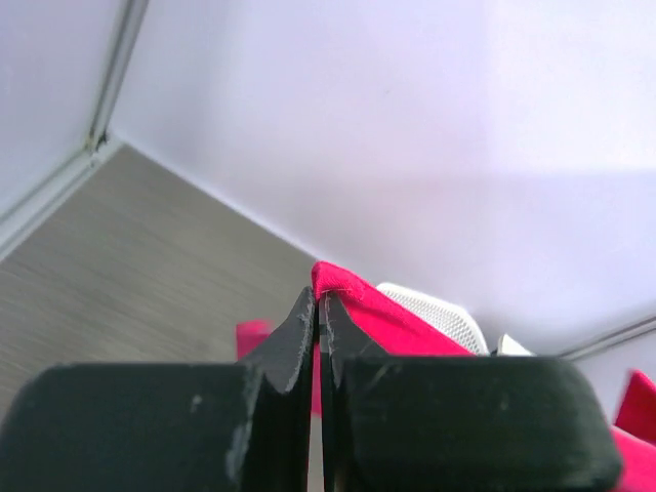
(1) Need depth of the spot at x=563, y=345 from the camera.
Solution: 102.9 cm
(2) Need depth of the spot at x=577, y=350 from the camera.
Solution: 102.2 cm
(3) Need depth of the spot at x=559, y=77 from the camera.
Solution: 60.4 cm
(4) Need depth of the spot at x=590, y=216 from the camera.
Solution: 76.1 cm
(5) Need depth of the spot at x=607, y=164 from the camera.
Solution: 68.6 cm
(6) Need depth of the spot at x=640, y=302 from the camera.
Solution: 89.0 cm
